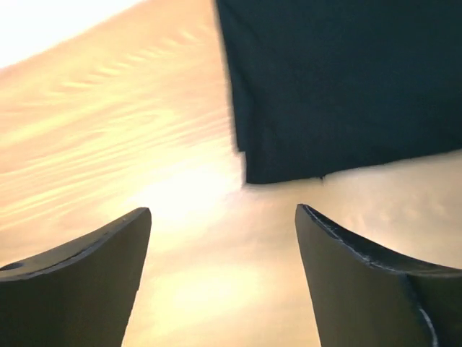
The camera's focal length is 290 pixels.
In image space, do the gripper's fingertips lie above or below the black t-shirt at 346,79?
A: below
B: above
A
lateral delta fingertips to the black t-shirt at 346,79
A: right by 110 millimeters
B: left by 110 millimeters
A
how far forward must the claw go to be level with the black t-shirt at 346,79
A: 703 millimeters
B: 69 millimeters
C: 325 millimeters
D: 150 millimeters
D
